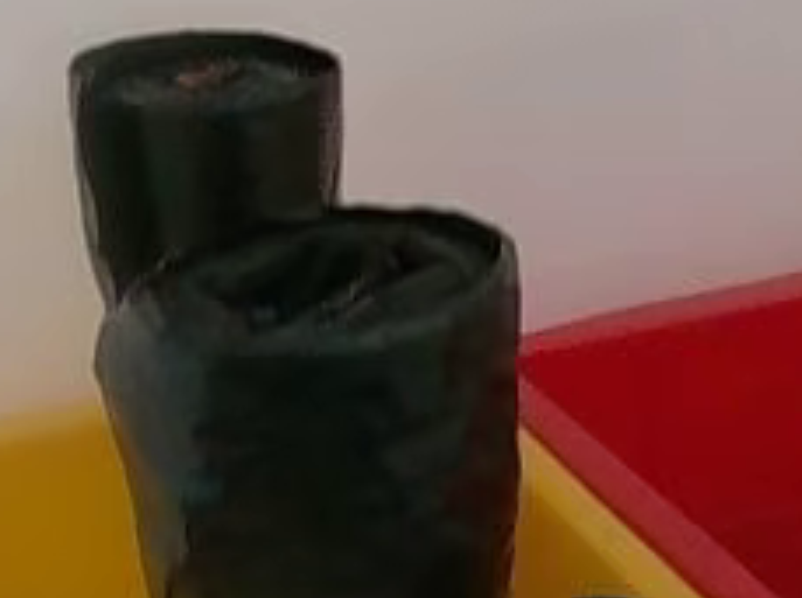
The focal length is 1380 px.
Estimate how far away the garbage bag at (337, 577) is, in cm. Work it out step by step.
Physical size ~ 4.4 cm
Opposite edges: (148, 577), (506, 577)
Size in pixels = 506 - 148 = 358 px
Distance from the camera = focal length * physical size / size in pixels = 1380 * 4.4 / 358 = 17.0 cm
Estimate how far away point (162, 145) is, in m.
0.23
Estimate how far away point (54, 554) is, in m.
0.35
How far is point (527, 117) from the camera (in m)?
0.37
